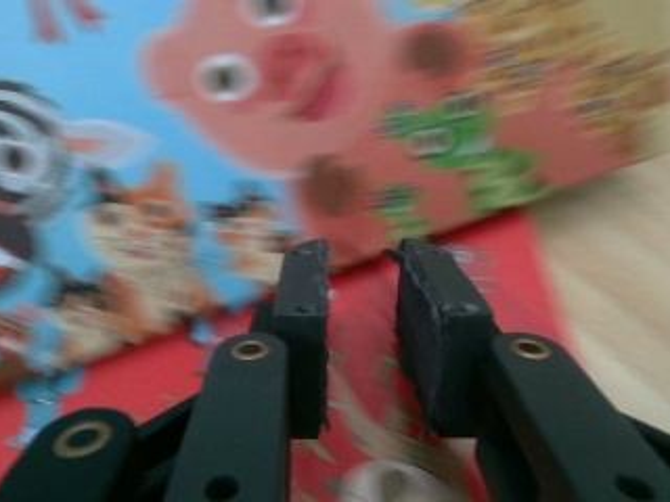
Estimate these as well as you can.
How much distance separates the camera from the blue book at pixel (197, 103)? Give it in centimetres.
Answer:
Around 11.0cm
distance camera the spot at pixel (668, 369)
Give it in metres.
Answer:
Around 0.111m
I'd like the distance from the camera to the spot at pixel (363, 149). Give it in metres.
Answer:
Around 0.117m
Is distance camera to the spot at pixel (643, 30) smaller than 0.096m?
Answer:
No
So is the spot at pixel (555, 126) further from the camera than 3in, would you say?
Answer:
Yes
